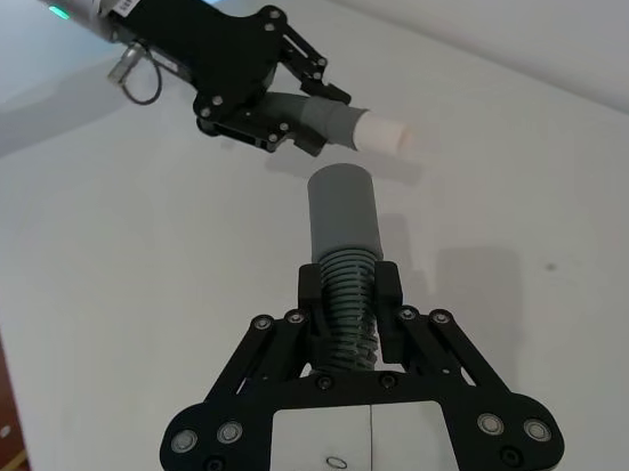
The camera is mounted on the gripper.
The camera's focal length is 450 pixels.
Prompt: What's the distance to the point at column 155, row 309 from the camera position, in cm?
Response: 32.5cm

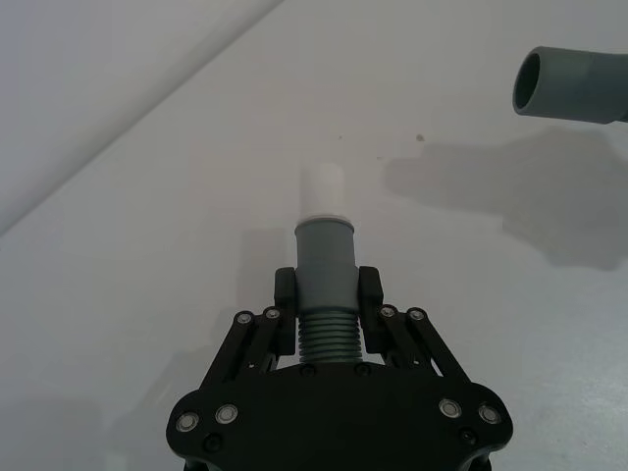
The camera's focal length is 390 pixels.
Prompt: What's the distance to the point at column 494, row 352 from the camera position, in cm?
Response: 16.3cm

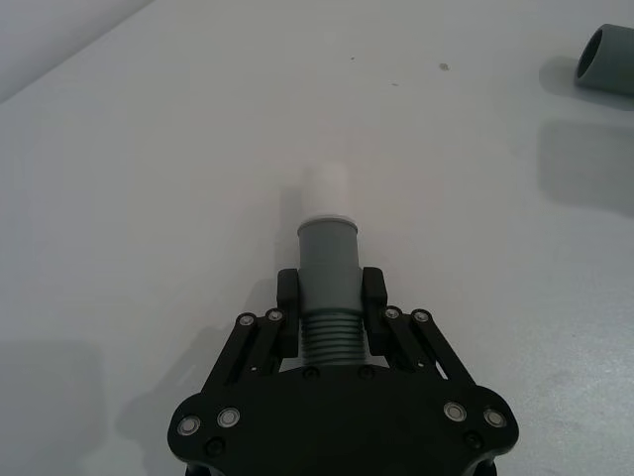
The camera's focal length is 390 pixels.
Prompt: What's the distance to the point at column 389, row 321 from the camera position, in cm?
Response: 14.6cm

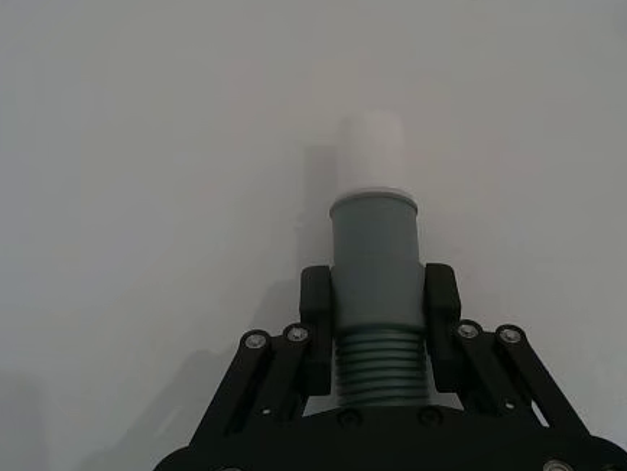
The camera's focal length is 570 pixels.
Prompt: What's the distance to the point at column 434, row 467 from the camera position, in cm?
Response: 10.6cm

